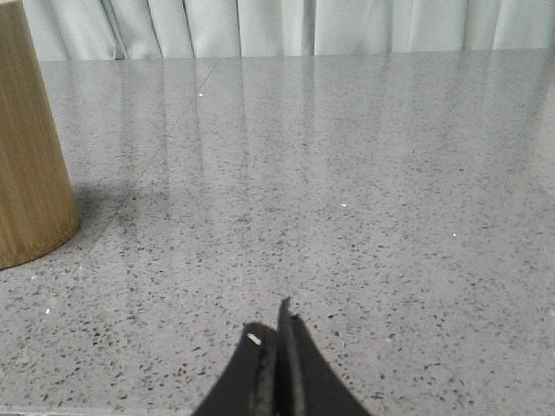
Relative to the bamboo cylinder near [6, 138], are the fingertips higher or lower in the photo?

The fingertips are lower in the photo.

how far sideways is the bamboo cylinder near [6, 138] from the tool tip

I'd say 13.1 centimetres to the left.

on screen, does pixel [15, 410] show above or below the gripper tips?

In the photo, pixel [15, 410] is below the gripper tips.

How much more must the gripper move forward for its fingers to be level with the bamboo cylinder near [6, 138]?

Around 14.0 centimetres forward.

